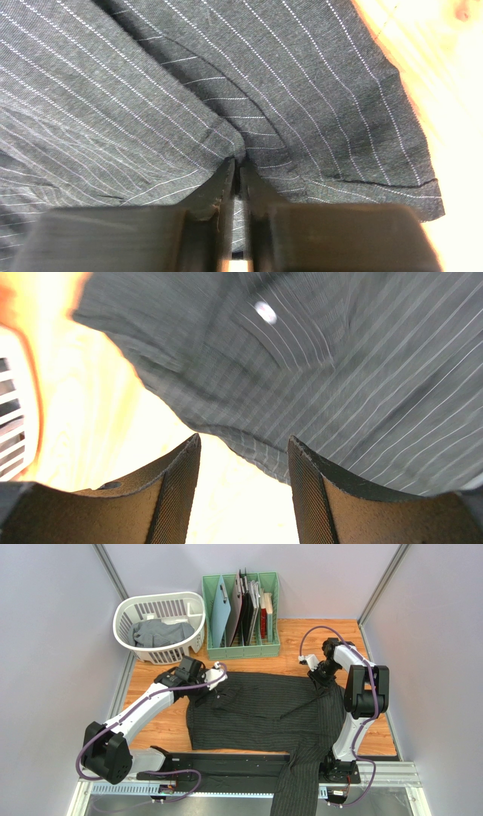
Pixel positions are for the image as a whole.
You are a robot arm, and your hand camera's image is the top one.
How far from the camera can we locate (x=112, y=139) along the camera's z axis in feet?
0.455

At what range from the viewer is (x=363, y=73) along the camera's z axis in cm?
10.5

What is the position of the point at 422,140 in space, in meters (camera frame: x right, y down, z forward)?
(0.085, 0.003, 0.111)

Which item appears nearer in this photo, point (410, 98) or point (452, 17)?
point (452, 17)

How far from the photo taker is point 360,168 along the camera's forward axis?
0.125 meters

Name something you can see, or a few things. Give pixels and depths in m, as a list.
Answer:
- striped cloth (170, 85): 0.124 m

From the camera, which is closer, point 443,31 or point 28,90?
point 443,31

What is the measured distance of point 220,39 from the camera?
0.107 m

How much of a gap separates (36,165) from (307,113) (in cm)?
22.2

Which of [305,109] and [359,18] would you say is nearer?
[359,18]

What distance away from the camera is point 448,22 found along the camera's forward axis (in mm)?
95

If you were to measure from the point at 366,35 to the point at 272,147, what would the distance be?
0.240 feet

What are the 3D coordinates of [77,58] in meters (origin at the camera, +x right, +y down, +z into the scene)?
(-0.075, -0.036, 0.112)

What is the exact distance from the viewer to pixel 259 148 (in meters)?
0.145

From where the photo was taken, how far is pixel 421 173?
11.0 cm

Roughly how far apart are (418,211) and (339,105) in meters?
0.062

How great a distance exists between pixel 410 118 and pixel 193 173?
0.419 ft

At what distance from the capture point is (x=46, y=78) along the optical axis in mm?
116
